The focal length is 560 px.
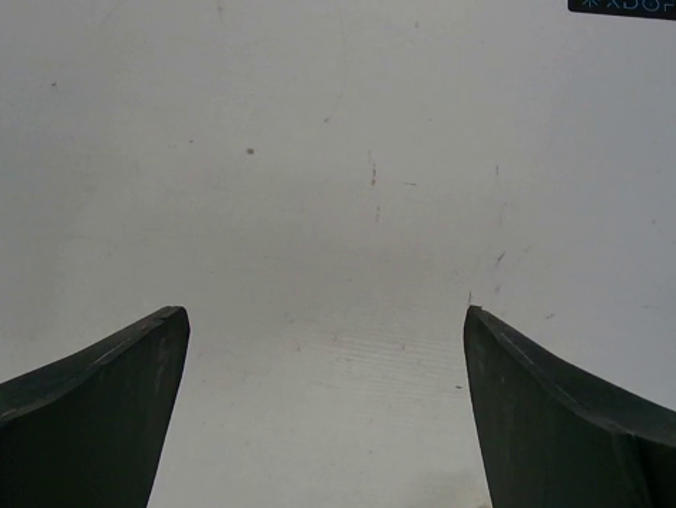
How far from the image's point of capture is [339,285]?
17.95 inches

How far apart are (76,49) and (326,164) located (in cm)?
28.0

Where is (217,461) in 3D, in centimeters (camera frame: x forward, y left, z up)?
(42.0, 9.1, -15.7)

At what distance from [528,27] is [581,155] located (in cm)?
13.9

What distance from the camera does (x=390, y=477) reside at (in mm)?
408

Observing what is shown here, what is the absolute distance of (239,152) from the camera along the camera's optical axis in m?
0.499

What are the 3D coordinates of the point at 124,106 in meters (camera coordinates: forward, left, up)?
(0.522, 0.199, 0.138)

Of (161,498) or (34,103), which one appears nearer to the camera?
(161,498)

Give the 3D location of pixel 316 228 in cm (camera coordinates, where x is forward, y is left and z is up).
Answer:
(47.2, 1.8, 2.2)

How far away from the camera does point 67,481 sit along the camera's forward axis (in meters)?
0.089

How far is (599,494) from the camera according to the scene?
71 mm

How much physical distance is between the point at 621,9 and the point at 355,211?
32.4 cm

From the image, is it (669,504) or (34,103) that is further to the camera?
(34,103)

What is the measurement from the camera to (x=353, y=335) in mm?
442

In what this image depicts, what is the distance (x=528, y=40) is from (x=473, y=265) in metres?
0.228

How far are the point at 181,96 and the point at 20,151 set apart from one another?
15.6cm

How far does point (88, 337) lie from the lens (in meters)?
0.456

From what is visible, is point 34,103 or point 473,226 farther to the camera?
point 34,103

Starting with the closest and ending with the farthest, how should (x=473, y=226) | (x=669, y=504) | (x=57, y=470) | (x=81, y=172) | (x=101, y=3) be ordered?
1. (x=669, y=504)
2. (x=57, y=470)
3. (x=473, y=226)
4. (x=81, y=172)
5. (x=101, y=3)

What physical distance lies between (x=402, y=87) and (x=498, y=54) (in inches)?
3.79

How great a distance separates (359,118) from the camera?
50.2cm

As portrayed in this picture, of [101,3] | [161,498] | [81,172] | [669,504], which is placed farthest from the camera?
[101,3]

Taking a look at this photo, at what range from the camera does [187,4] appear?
55.4cm
